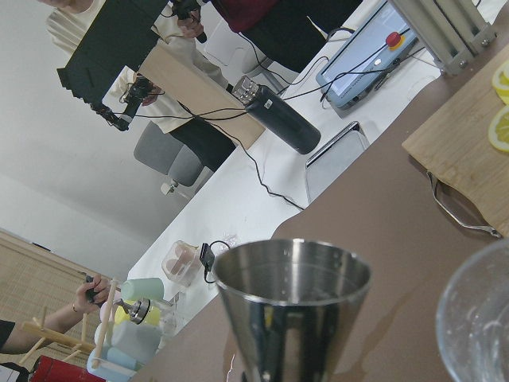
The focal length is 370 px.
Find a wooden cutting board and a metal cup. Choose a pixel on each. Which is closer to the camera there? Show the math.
Wooden cutting board: pixel (449, 145), depth ≈ 40.3 cm
Metal cup: pixel (303, 314), depth ≈ 17.2 cm
Comparison: 17.2 < 40.3
Closer to the camera: metal cup
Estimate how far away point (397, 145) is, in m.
0.493
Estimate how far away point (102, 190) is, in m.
2.551
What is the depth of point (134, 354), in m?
0.767
